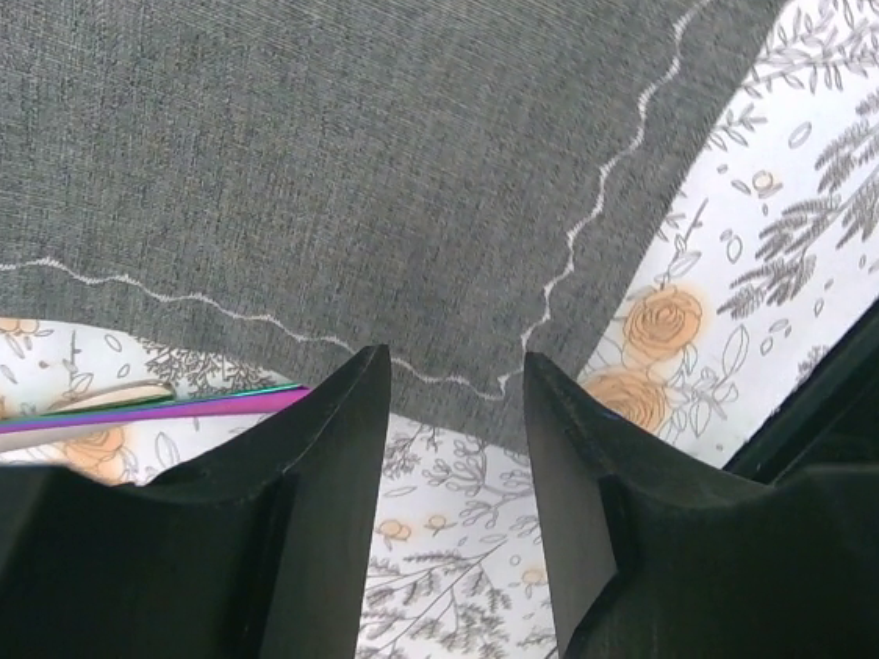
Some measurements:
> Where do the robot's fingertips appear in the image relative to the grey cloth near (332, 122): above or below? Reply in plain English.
The robot's fingertips appear below the grey cloth near (332, 122) in the image.
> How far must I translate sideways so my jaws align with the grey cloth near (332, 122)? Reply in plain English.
Centering the tool tip on the grey cloth calls for a sideways translation of 3.7cm to the left.
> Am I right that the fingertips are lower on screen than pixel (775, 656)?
No.
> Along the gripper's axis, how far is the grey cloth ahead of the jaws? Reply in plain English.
Projected onto the approach axis, the distance from the fingertips to the grey cloth comes to 7.2cm.
